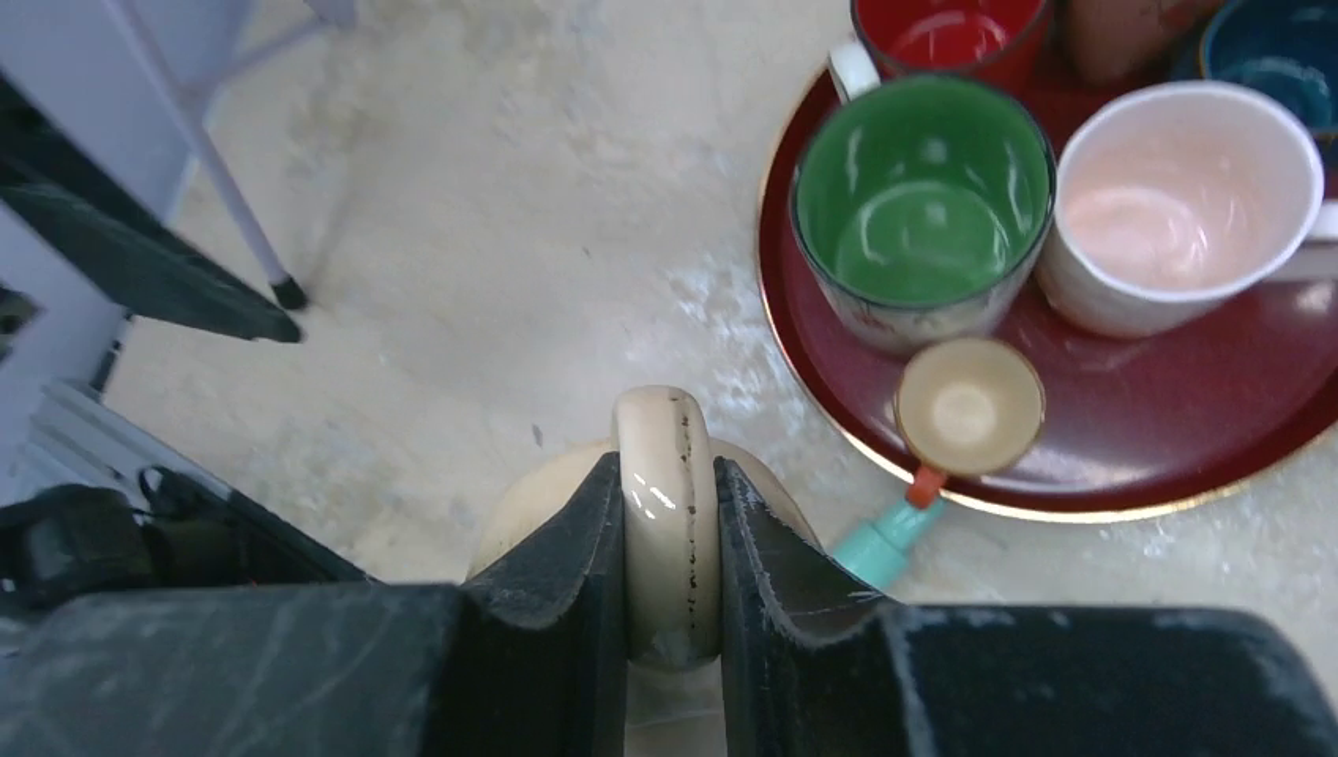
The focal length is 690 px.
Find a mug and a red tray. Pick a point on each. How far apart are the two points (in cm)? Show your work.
Mug: at (1192, 205), depth ≈ 29.4 cm
Red tray: at (1182, 409), depth ≈ 32.8 cm
Offset across the image ≈ 9.2 cm
Depth offset = 32.8 - 29.4 = 3.4 cm
Total distance = sqrt(offset across the image^2 + depth offset^2) = sqrt(9.2^2 + 3.4^2) = 9.8 cm
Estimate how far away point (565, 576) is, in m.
0.082
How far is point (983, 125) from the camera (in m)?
0.278
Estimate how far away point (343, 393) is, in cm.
51.4
